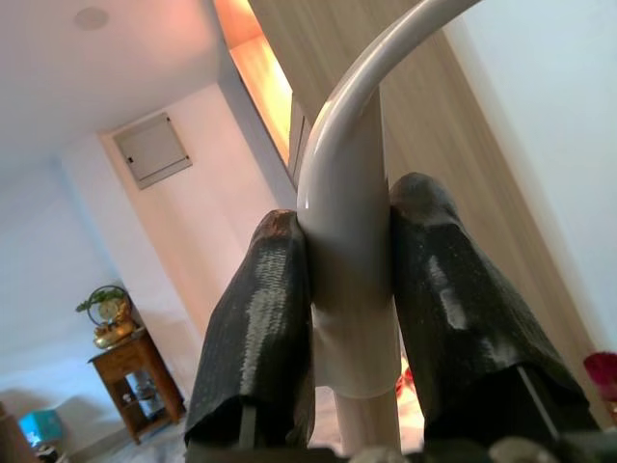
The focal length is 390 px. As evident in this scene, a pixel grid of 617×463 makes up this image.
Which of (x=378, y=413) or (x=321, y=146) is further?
(x=378, y=413)

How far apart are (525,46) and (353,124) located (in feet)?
3.27

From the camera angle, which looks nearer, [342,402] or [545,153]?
[342,402]

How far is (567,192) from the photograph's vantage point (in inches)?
35.64

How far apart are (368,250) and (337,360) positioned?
33 mm

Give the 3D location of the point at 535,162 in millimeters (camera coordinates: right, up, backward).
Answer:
(560, 153, -961)

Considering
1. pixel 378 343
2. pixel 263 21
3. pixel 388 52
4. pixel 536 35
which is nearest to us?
pixel 388 52

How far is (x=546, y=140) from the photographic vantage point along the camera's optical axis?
90.1 centimetres

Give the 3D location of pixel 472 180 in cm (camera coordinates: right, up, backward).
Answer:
(45.1, 12.1, -107.3)

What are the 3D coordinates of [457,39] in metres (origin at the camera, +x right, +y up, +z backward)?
(0.395, 0.495, -1.036)

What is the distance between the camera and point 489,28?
36.45 inches

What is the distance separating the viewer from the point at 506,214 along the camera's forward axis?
1082 millimetres

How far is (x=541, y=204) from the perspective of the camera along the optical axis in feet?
3.32

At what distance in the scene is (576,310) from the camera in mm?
1071

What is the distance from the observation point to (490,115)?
3.444 ft

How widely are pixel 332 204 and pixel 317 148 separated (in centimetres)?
1.2

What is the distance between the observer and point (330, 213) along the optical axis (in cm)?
8.1

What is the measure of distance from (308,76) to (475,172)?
527 millimetres

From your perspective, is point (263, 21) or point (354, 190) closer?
point (354, 190)

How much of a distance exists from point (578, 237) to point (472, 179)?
0.943ft

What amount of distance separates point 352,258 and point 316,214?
0.49 inches

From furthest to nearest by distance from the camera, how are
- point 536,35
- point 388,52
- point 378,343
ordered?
point 536,35
point 378,343
point 388,52

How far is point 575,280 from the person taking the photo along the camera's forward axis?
1.02m
